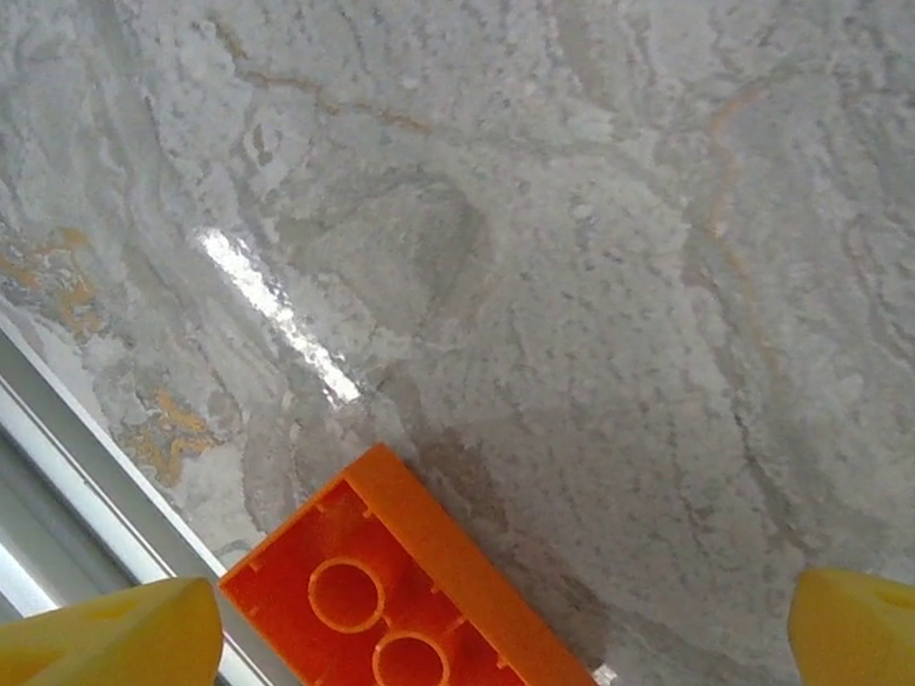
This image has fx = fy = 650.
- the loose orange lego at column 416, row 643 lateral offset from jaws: 15 mm left
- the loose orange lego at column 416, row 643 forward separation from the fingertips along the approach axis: 11 mm
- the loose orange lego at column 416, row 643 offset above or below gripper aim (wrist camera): 21 mm down
